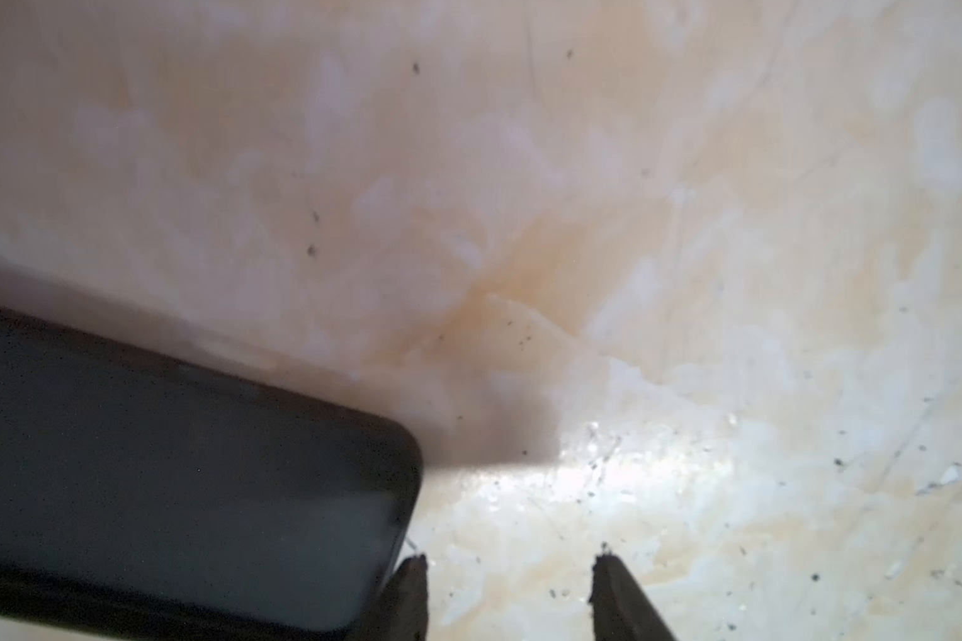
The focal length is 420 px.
the phone left-right relation to gripper: left
the phone distance along gripper axis (centimetres): 2.2
